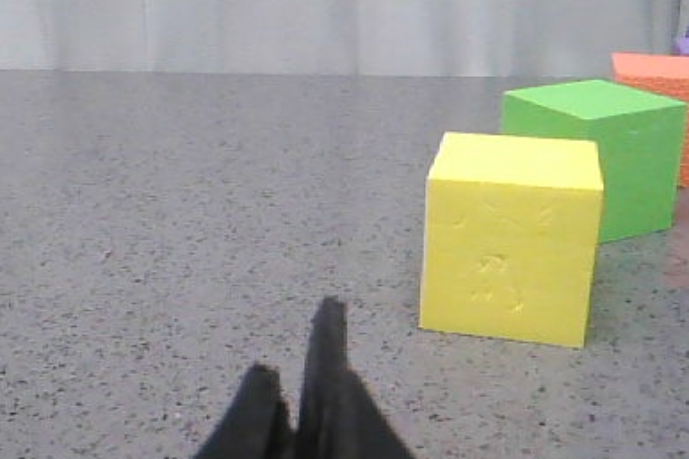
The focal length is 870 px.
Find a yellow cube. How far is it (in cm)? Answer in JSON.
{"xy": [513, 201], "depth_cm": 30.5}
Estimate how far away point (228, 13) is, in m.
0.75
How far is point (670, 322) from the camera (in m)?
0.34
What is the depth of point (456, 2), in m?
0.73
